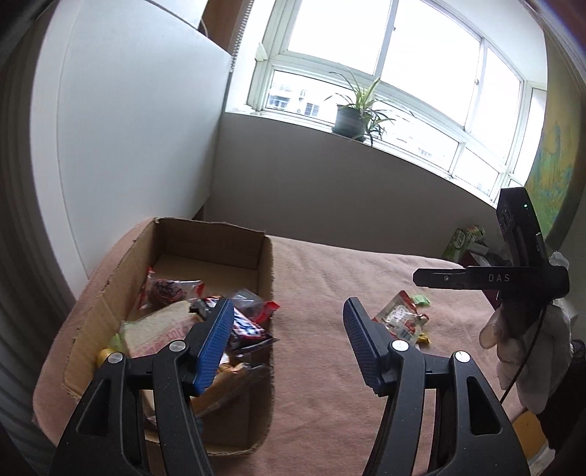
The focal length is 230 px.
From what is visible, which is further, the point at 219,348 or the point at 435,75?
the point at 435,75

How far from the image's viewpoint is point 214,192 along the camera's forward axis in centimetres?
77.7

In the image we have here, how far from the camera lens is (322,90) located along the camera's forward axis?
120.2 centimetres

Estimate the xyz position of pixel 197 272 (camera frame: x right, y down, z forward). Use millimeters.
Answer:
(-123, 39, 286)

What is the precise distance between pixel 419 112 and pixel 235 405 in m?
1.772

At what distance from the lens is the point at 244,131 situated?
0.664 m

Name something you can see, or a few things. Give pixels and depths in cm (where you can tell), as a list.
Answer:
- green carton (463,238): 81.0 cm
- red-and-clear snack bag (397,316)
- potted plant (351,121): 69.9 cm
- dark chocolate bar (245,329): 16.0 cm
- cardboard box (265,278)
- small yellow candy (423,338): 26.6 cm

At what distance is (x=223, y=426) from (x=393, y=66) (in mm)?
1811

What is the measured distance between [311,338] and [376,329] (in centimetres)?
18.6

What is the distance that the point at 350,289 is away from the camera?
33.6 centimetres

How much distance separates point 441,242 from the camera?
2.949ft

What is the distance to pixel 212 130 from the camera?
0.600 m

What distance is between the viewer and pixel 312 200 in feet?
2.615

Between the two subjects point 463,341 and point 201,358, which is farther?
point 463,341

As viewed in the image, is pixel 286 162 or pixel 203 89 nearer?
pixel 203 89

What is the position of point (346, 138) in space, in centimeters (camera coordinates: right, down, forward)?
(19.2, -34.8, 67.8)

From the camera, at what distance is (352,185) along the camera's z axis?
2.505 feet

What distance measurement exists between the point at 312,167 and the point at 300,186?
0.083 meters
